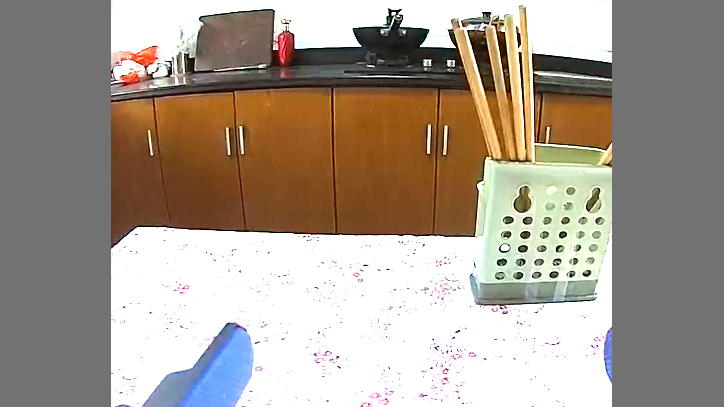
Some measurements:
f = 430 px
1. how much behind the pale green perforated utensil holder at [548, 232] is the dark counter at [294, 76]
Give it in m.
Roughly 1.12 m
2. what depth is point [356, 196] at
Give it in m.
Roughly 1.54 m
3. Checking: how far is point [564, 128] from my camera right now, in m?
Roughly 1.37 m
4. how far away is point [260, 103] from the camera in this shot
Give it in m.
Roughly 1.46 m
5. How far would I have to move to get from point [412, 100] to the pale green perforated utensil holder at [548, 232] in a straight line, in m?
Roughly 1.12 m
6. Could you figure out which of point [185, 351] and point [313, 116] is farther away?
Point [313, 116]
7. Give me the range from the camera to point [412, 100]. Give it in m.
Roughly 1.40 m
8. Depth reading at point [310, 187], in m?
Roughly 1.54 m
